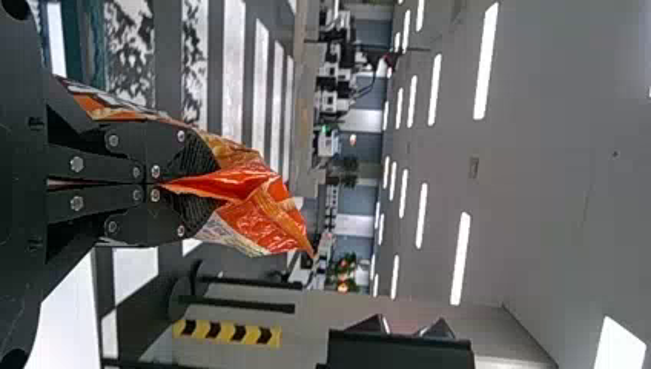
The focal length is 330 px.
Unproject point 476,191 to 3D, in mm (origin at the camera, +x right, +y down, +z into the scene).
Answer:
(1758, 98, 3863)

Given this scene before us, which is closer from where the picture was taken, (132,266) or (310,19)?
(132,266)

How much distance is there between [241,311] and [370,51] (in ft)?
17.11

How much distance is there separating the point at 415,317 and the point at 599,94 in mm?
2055

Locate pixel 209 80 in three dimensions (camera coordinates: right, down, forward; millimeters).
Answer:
(-966, -852, 2765)

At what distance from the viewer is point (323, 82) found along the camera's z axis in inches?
357.89

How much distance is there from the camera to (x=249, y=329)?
240.9 cm

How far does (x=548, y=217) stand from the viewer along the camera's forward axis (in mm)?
2447

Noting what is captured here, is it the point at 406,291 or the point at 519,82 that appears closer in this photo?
the point at 519,82

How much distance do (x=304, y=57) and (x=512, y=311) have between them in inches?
215.24

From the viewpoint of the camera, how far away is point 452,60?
5.29 metres

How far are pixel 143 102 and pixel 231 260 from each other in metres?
2.16

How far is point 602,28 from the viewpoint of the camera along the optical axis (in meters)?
2.07

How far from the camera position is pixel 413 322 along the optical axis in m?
2.70

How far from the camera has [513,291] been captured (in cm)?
286.7

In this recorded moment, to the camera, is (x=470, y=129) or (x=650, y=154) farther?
(x=470, y=129)

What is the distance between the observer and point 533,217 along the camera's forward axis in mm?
2641
